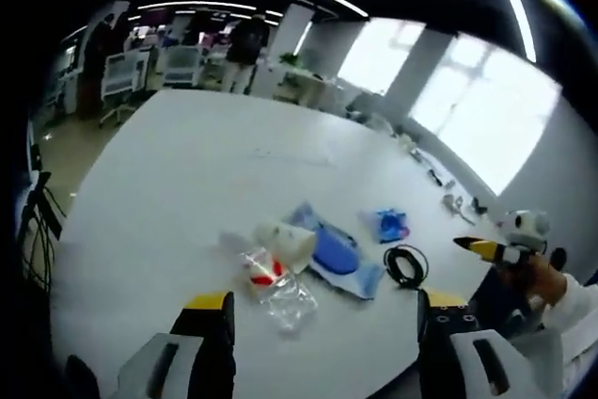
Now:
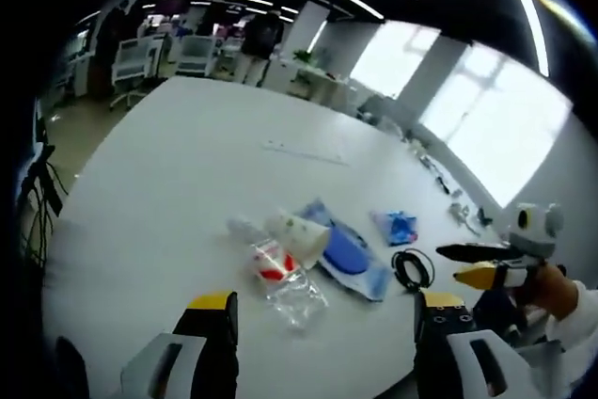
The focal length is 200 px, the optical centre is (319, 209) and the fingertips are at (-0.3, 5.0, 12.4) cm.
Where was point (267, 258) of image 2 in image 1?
[256, 265]
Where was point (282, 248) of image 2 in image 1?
[270, 255]
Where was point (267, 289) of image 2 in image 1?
[258, 294]
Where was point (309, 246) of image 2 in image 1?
[295, 251]
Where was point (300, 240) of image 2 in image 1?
[286, 247]
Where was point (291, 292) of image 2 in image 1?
[281, 296]
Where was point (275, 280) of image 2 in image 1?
[266, 286]
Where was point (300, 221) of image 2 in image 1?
[286, 228]
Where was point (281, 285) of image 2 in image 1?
[272, 290]
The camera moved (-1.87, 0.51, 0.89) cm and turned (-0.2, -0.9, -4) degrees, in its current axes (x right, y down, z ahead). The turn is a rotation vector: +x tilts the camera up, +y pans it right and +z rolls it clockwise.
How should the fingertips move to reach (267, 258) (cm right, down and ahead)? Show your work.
Same point in image 1: (256, 265)
Lens distortion: too large to triangulate
Estimated depth ≈ 22.7 cm
Right of the camera ≈ -6.2 cm
Down from the camera ≈ 5.8 cm
Offset = (right, down, depth) - fingertips = (-6.2, 5.8, 22.7) - (-0.3, 5.0, 12.4) = (-5.9, 0.8, 10.3) cm
Between the fingers? no
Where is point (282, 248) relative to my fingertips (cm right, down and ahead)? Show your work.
Same point in image 1: (270, 255)
Lens distortion: too large to triangulate
Estimated depth ≈ 24.6 cm
Right of the camera ≈ -4.7 cm
Down from the camera ≈ 5.0 cm
Offset = (right, down, depth) - fingertips = (-4.7, 5.0, 24.6) - (-0.3, 5.0, 12.4) = (-4.4, 0.0, 12.2) cm
Between the fingers? no
